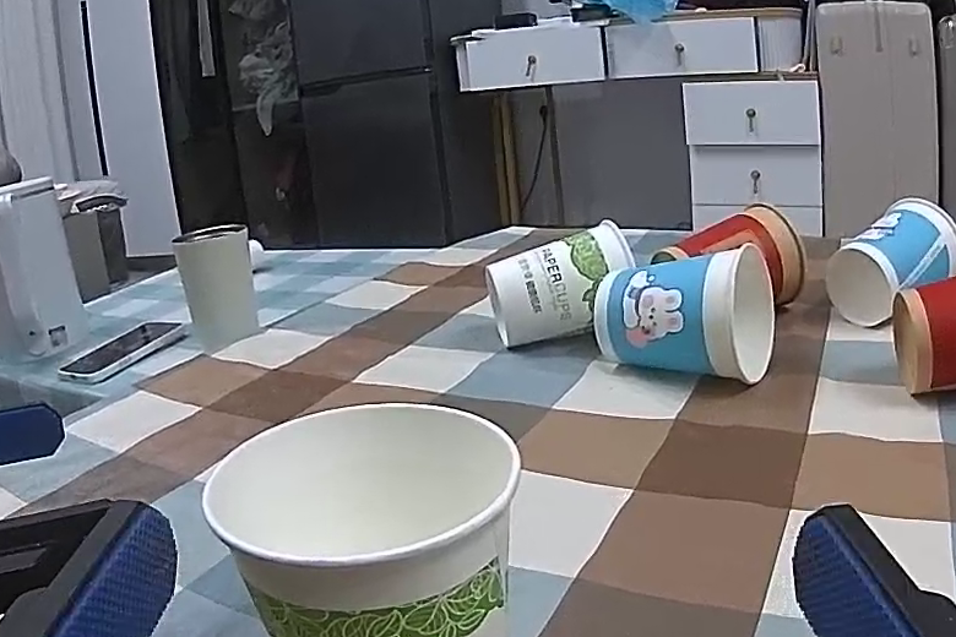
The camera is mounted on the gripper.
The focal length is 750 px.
The blue bunny cup at (698, 317): how wide?
6 centimetres

Of the phone and the blue bunny cup at (698, 317), which has the smaller depth?
the blue bunny cup

